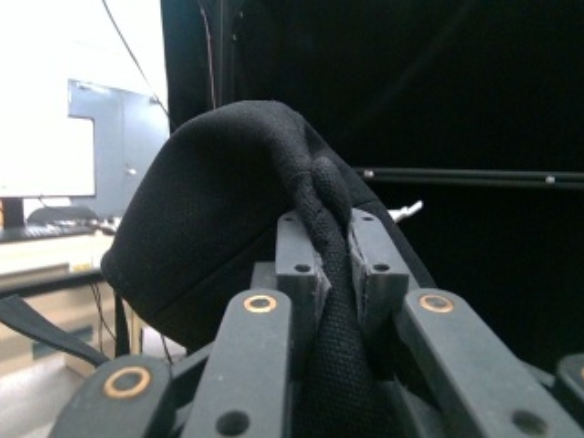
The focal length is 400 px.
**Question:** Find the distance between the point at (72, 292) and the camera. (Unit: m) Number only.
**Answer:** 1.426

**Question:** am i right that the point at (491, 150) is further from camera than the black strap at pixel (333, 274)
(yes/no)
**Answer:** yes

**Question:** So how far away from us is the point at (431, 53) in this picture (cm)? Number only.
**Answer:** 116.7

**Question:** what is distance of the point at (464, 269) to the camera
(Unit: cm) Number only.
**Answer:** 119.9

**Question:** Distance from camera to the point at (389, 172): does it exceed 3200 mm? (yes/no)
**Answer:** no

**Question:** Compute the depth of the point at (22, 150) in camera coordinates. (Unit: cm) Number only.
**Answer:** 156.6

